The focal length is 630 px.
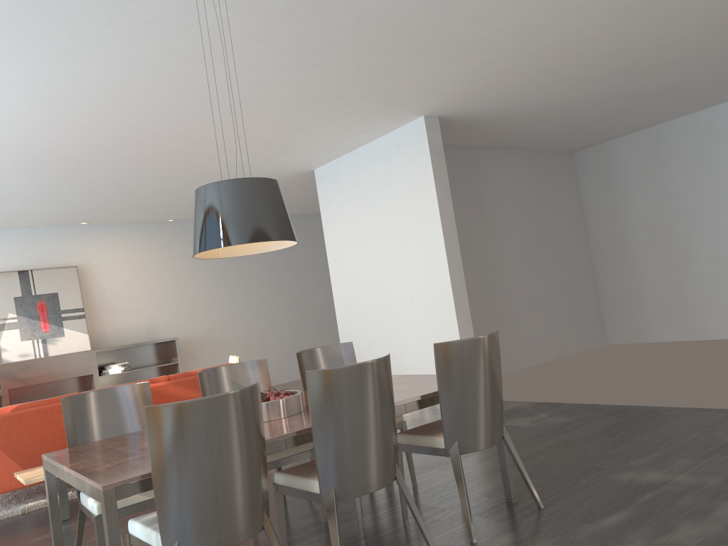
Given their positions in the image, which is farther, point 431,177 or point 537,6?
point 431,177

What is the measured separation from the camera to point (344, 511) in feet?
12.5

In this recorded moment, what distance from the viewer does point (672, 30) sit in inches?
215

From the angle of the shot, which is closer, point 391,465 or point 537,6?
point 391,465

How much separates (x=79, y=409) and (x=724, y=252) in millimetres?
8286

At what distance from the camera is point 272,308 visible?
11.9m

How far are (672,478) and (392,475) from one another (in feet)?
5.63

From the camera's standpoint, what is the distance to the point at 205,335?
11.0 meters

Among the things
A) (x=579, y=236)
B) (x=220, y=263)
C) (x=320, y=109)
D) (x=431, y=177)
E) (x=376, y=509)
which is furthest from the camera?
(x=220, y=263)

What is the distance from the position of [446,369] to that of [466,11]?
266cm

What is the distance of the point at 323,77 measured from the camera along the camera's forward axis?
208 inches

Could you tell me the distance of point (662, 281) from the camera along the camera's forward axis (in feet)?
30.4

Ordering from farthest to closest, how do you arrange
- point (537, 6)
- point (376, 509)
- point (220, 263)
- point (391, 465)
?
point (220, 263)
point (537, 6)
point (376, 509)
point (391, 465)

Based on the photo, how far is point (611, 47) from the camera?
221 inches

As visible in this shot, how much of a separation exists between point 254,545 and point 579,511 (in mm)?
1716

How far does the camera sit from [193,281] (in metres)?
11.0

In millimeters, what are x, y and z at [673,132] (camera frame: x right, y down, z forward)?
(4403, -1919, 8966)

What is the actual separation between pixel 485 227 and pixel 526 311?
1371 millimetres

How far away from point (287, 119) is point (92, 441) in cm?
377

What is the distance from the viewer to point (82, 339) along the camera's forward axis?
9517 millimetres

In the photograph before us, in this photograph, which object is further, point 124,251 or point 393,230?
point 124,251

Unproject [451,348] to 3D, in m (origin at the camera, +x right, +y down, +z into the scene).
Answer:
(0.44, 0.41, 3.17)

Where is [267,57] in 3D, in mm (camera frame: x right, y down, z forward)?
(-719, -1569, 4705)
